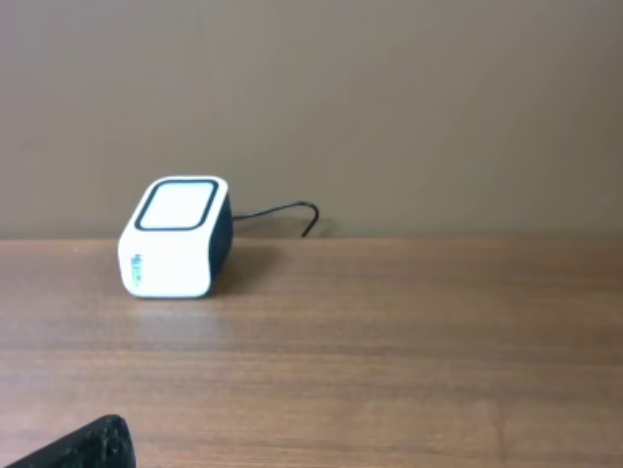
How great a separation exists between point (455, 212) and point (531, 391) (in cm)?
29.0

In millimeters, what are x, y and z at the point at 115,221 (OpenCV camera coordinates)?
(-240, -15, 694)

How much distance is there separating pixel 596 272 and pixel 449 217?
18.0cm

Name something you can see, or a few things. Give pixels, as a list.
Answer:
- thin cable (300, 204)

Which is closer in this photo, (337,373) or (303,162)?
(337,373)

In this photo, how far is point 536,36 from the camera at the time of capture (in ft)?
1.706

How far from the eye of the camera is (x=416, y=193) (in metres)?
0.612

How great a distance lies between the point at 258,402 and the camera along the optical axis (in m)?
0.382

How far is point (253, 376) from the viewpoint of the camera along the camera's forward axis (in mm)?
410

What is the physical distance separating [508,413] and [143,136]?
50.0 centimetres

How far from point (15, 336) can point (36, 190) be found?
0.253 metres

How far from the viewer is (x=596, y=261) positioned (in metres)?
0.526

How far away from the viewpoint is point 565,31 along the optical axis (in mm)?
513

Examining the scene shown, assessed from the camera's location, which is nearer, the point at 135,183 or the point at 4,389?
the point at 4,389

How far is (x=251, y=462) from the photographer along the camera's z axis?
332mm

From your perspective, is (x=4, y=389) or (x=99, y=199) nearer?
(x=4, y=389)

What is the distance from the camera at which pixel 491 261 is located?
54.6 cm

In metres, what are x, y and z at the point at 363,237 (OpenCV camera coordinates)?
(0.066, 0.004, 0.647)
